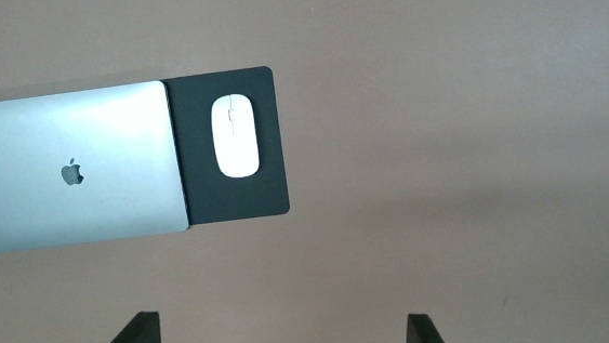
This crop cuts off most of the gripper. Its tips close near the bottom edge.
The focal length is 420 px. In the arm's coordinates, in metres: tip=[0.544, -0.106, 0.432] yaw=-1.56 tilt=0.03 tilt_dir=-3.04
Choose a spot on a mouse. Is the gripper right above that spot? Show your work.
Mouse: pixel (235, 139)
Going straight down, the gripper lands at: (301, 184)
Error right in the image ≈ -0.091 m
Error up in the image ≈ 0.066 m
Image right, in the arm's axes = (cos(yaw), sin(yaw)) = (cos(-1.56), sin(-1.56)) = (0.011, -1.000)
Image up, in the arm's axes = (-sin(yaw), cos(yaw)) = (1.000, 0.011)
Move = error right · image right + error up · image up = -0.091 · (0.011, -1.000) + 0.066 · (1.000, 0.011) = (0.065, 0.092) m
Goal = tip + move = (0.544, -0.106) + (0.065, 0.092) = (0.609, -0.014) m
Distance to move = √(0.065² + 0.092²) = 0.113 m
Lined up (within 0.02 m)? 0.113 ≥ 0.02, so no
